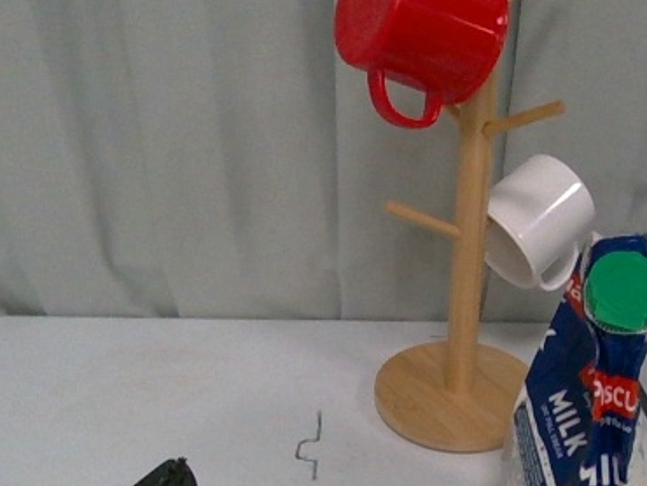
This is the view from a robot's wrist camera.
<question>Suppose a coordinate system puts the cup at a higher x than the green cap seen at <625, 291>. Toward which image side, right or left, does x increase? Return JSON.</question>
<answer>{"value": "left"}</answer>
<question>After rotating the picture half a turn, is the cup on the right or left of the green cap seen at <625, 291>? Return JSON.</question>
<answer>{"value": "right"}</answer>
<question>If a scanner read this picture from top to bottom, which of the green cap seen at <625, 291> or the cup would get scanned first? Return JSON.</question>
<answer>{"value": "the cup"}</answer>
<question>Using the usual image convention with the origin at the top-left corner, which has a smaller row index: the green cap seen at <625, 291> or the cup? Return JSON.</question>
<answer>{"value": "the cup"}</answer>
